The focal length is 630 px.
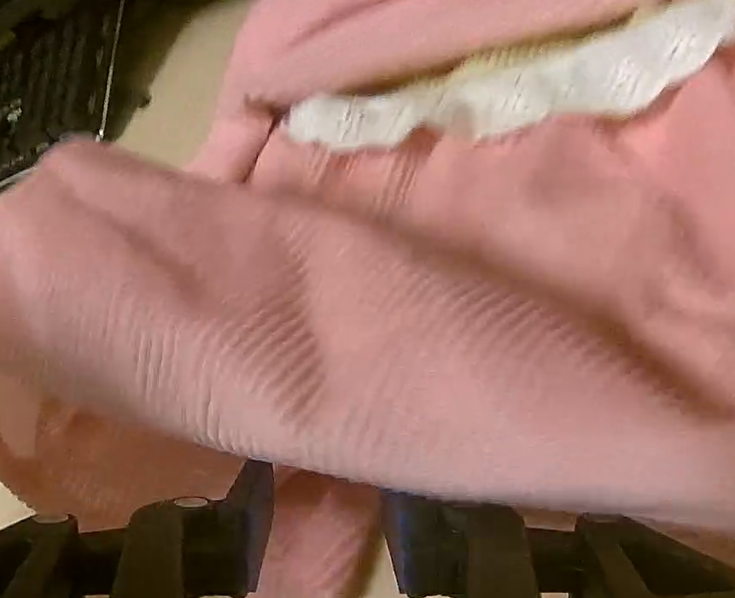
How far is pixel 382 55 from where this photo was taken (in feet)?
0.797

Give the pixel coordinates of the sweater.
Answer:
[488, 276]

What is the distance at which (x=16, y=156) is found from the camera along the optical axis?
39.7 centimetres

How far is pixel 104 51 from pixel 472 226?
12.32 inches

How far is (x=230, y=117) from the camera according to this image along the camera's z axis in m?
0.278

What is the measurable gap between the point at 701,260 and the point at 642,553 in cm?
11.2

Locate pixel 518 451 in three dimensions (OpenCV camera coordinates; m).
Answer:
(0.028, 0.028, 0.113)

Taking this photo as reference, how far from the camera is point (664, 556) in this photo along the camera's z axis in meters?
0.074

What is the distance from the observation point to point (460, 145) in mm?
220

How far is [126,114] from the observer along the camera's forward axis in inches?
15.25

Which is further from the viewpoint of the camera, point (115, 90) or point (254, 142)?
point (115, 90)

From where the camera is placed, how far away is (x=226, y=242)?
15.0cm

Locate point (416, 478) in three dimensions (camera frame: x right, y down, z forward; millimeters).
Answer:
(9, 34, 117)

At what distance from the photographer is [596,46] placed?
201mm

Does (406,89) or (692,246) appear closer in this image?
(692,246)

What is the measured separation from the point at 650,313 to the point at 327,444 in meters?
0.095

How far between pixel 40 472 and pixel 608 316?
0.575 feet

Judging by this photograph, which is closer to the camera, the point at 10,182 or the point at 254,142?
the point at 254,142
